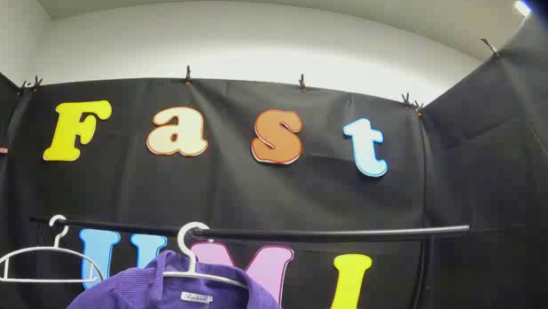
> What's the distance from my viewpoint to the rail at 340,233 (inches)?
14.5 inches
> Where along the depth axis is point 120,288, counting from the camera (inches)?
12.3 inches
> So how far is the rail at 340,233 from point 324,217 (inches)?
25.6 inches
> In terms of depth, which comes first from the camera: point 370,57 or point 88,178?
point 88,178
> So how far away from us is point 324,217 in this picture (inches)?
39.3 inches
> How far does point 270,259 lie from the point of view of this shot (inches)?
35.2 inches
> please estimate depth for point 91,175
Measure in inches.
34.4 inches
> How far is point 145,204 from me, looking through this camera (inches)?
34.6 inches
